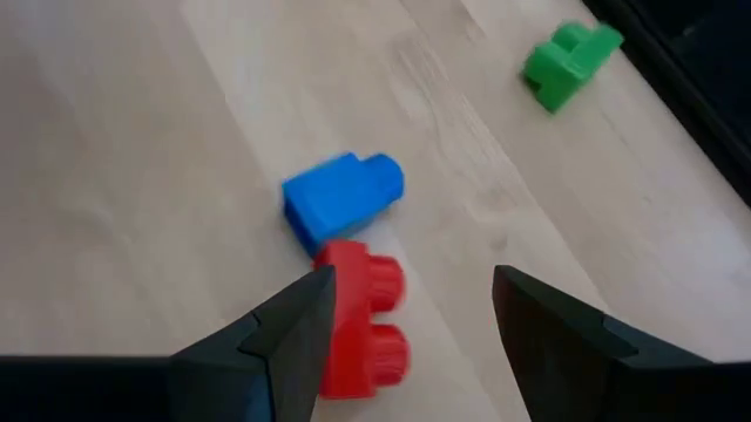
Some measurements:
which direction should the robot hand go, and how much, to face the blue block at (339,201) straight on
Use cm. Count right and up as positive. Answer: (-2.9, 0.0)
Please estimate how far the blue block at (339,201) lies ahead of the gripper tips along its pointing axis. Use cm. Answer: 6.7
